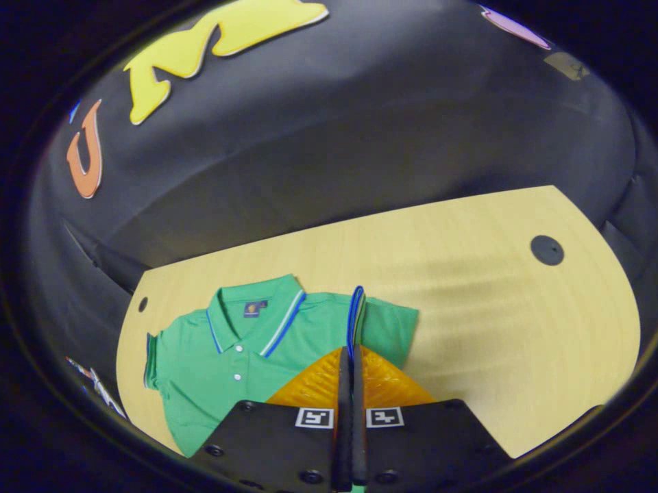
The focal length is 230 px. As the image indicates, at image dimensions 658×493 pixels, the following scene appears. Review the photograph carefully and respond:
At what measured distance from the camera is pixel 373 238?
31.1cm

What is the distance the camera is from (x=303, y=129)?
23.2cm

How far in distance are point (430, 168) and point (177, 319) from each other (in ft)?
1.720

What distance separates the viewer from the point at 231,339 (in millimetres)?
257

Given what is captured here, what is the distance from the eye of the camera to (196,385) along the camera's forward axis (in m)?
0.214

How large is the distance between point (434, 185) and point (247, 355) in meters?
0.376

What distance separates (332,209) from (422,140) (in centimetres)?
18.1

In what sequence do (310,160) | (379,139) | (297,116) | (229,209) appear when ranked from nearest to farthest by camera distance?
(297,116)
(379,139)
(310,160)
(229,209)

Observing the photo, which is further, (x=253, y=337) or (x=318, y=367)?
(x=253, y=337)

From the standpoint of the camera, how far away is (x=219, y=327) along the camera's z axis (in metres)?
0.276

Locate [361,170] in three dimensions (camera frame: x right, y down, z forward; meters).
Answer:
(0.042, -0.118, 0.281)

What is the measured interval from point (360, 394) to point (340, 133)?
11.08 inches

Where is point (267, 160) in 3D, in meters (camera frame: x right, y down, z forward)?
(-0.085, -0.131, 0.269)

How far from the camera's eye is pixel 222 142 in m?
0.241

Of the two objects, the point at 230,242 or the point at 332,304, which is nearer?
the point at 332,304

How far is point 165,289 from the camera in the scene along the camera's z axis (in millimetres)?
424

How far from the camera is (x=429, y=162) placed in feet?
0.858

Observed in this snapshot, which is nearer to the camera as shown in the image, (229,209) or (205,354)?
(205,354)

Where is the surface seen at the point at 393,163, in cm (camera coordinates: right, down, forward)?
(8.4, -12.8, 27.0)

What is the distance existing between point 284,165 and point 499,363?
1.195 feet

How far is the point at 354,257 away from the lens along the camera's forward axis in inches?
11.72

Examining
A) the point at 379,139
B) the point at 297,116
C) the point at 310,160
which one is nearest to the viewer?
the point at 297,116

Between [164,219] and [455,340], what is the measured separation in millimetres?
525
